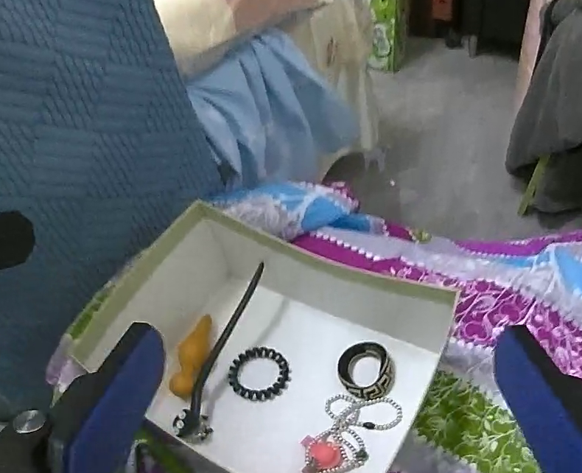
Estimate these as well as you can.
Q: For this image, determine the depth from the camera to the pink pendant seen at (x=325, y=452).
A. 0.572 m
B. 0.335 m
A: B
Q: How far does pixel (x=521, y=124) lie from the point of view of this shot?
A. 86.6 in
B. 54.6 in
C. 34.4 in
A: C
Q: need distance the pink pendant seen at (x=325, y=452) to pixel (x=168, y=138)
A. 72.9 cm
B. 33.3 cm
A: B
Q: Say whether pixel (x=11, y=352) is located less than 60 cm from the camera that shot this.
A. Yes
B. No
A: A
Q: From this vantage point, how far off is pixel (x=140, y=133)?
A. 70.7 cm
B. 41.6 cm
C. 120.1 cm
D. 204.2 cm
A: B
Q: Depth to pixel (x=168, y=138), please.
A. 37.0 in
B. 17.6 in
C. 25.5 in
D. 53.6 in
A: B
